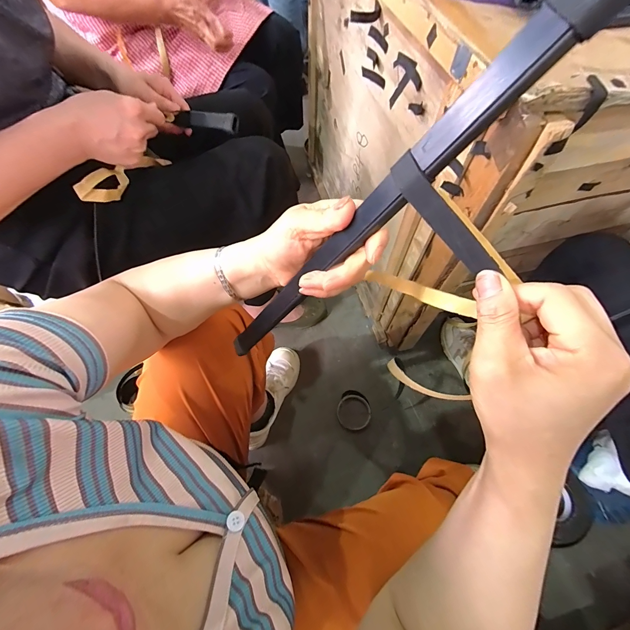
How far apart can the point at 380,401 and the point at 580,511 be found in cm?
43.8

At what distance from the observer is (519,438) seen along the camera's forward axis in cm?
16.1

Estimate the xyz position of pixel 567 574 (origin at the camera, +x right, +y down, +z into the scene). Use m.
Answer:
(0.523, 0.535, 0.632)

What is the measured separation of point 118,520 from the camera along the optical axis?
0.20 meters

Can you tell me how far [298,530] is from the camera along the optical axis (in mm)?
413

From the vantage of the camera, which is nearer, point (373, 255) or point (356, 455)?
point (373, 255)

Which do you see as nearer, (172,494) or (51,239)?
(172,494)

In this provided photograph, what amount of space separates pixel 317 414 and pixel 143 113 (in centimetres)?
65.3

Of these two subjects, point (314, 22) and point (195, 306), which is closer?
point (195, 306)

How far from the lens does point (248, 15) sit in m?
0.77

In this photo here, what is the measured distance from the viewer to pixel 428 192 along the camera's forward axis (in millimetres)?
173

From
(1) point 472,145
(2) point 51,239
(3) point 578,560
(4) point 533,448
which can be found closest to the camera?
(4) point 533,448

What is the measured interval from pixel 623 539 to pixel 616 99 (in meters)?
0.82

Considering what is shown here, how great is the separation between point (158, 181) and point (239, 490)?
1.431 feet

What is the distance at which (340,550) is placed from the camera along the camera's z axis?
0.33 metres

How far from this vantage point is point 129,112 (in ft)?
1.15

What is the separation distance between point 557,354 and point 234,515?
0.26 m

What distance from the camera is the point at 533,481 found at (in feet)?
0.53

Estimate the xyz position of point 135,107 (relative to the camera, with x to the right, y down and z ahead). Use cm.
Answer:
(-20.6, -23.8, 35.1)

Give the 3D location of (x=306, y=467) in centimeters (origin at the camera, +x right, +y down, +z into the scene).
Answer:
(-2.0, 34.9, 70.0)

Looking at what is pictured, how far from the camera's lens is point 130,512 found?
212 millimetres

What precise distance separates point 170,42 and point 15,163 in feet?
2.11

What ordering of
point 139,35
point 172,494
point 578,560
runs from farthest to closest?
point 139,35 > point 578,560 > point 172,494
